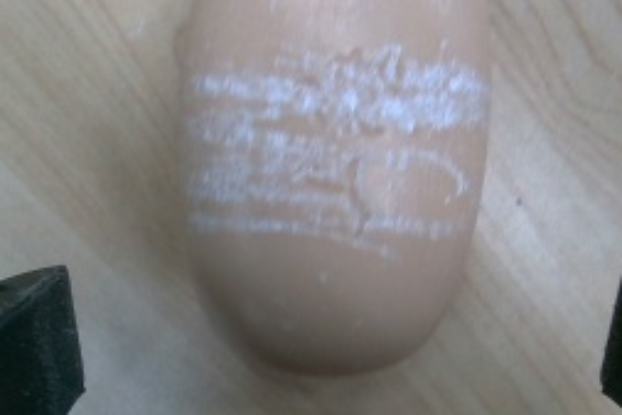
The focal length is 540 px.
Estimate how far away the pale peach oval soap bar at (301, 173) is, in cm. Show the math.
Real span ≈ 5.4 cm
Edges: (185, 173), (483, 173)
Span in the image = 483 − 185 = 298 px
Depth = focal length × real span / span in the image = 540 × 5.4 / 298 = 9.8 cm
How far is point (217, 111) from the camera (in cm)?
9.1
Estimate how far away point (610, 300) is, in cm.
12.6
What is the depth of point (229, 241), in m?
0.095
